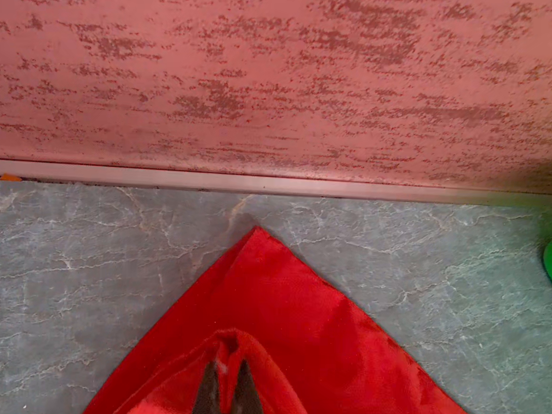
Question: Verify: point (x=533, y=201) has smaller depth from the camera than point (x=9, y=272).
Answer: No.

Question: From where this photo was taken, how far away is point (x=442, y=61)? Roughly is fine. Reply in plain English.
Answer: About 274 mm.

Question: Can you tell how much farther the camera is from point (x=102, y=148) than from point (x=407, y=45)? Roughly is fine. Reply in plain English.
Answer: Depth difference is 101 mm.

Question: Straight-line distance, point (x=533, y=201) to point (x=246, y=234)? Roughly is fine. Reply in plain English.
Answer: It's about 370 mm.

